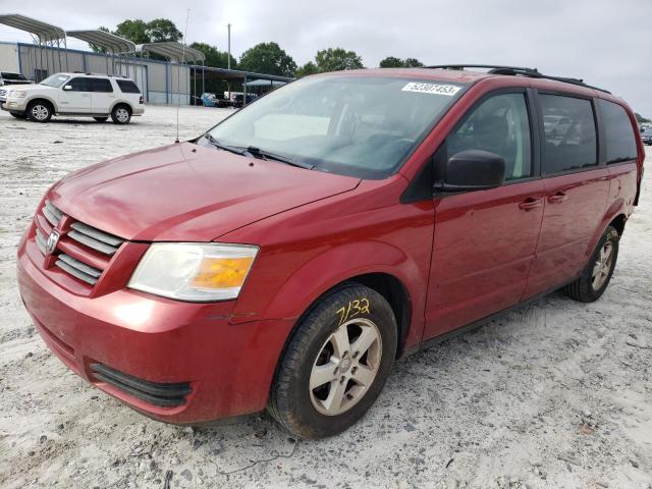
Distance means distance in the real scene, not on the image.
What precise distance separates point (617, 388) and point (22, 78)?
32.0m

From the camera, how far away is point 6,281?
4.00m

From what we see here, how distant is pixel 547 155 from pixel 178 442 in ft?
9.09

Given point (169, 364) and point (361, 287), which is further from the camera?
point (361, 287)

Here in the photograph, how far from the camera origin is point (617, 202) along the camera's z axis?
4.39m

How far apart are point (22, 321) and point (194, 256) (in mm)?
2083

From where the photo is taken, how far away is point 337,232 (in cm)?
223

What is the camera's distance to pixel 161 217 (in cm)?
210

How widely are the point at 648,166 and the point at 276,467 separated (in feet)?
63.7

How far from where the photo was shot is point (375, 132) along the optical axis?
2855 mm

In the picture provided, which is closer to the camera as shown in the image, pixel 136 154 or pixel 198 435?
pixel 198 435

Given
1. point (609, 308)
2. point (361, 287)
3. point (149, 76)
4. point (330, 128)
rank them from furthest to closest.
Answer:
point (149, 76)
point (609, 308)
point (330, 128)
point (361, 287)

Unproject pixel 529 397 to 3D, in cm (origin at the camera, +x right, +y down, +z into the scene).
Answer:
(116, 88, 303)

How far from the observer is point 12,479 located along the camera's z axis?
6.99 feet

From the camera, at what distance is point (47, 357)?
3.03 metres

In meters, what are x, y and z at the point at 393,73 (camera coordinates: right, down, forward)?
(0.42, -1.06, 3.30)

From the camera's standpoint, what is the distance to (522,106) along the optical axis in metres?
3.28

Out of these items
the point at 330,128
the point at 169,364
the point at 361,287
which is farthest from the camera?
the point at 330,128

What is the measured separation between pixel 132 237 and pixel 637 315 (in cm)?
417

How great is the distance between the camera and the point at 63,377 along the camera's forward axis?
9.33 ft

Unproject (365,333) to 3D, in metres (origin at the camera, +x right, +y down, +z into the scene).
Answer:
(0.18, 0.42, 2.47)

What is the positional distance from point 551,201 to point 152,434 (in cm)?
273

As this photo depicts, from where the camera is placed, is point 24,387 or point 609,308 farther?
point 609,308
